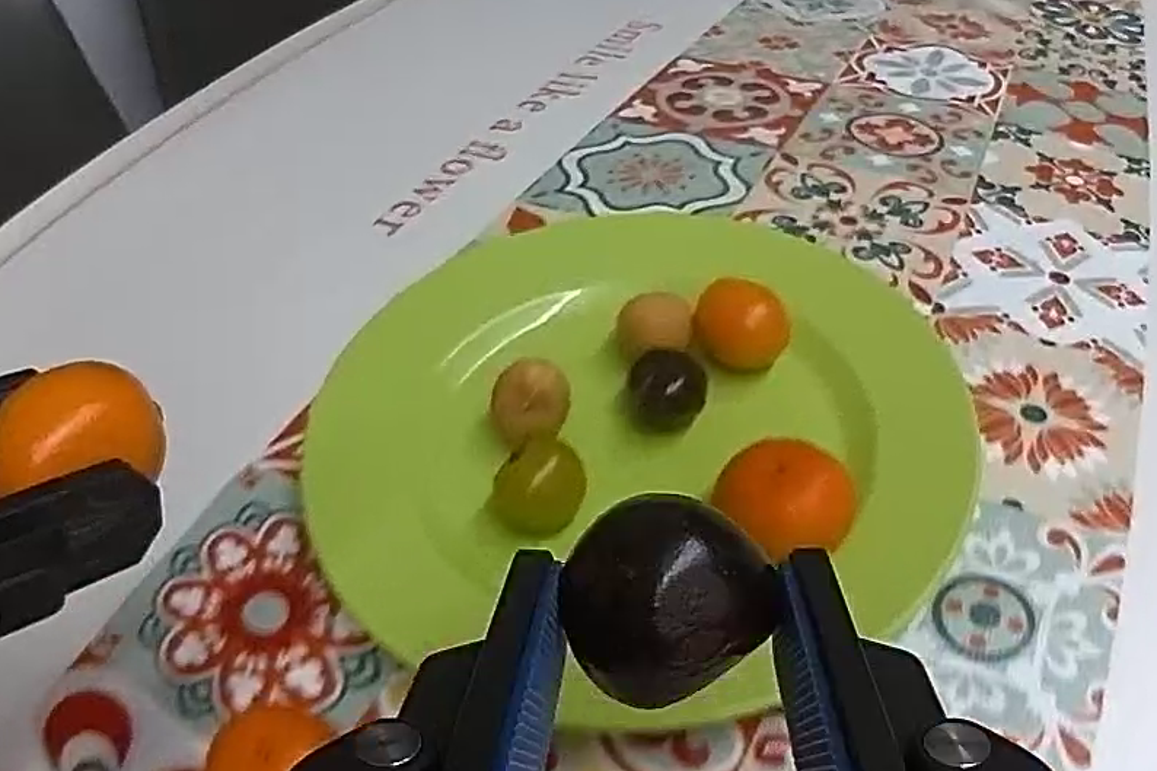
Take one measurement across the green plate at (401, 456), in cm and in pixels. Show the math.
Real span: about 22.0 cm
Opposite edges: (304, 452), (973, 413)
Span in pixels = sqrt((973 - 304)^2 + (452 - 413)^2) = 670 px
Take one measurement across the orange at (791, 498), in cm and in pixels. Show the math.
Real span: about 3.8 cm
Opposite edges: (740, 451), (840, 543)
Span in pixels = sqrt((840 - 740)^2 + (543 - 451)^2) = 136 px
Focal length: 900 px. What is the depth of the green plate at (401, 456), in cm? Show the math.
Distance from the camera = focal length * real span / span in pixels = 900 * 22.0 / 670 = 29.6 cm
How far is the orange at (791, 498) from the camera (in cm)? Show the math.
Distance from the camera = focal length * real span / span in pixels = 900 * 3.8 / 136 = 25.1 cm
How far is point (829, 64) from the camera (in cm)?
53.5
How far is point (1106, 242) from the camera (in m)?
0.39
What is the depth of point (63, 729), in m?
0.21
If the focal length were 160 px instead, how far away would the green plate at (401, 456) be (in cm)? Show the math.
Distance from the camera = focal length * real span / span in pixels = 160 * 22.0 / 670 = 5.3 cm
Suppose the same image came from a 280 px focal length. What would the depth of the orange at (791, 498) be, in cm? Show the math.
Distance from the camera = focal length * real span / span in pixels = 280 * 3.8 / 136 = 7.8 cm
